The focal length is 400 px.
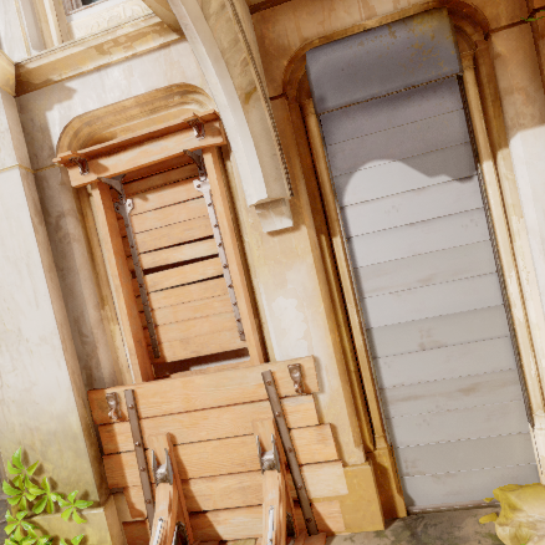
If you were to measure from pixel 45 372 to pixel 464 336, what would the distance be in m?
3.81

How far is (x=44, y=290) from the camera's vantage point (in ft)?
12.6

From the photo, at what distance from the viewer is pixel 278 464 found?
3460mm

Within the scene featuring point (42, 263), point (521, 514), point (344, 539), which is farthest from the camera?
point (42, 263)

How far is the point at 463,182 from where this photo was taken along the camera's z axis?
320 centimetres

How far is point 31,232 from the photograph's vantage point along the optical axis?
3812 millimetres

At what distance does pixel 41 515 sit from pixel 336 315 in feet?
11.2

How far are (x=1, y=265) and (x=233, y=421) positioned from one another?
2588mm

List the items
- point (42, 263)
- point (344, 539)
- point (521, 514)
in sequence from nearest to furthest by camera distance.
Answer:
point (521, 514) < point (344, 539) < point (42, 263)

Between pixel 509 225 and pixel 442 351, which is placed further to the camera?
pixel 442 351

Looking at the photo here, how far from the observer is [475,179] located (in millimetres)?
3175

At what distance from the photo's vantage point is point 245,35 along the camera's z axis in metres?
2.82

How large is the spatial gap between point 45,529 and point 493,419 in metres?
4.25

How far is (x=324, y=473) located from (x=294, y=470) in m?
0.26

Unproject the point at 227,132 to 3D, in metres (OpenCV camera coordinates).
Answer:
(-0.35, -1.13, 3.26)

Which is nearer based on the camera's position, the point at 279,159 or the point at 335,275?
the point at 279,159

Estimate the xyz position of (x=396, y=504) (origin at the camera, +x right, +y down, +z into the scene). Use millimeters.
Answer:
(1110, 2059, 3467)

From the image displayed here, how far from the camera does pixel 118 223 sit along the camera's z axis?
407cm

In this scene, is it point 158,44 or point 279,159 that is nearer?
point 279,159

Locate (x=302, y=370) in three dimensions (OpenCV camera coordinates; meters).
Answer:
(0.28, 0.84, 3.44)

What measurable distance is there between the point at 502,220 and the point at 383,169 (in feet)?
3.46

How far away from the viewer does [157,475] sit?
374 centimetres

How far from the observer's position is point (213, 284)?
3.86 meters
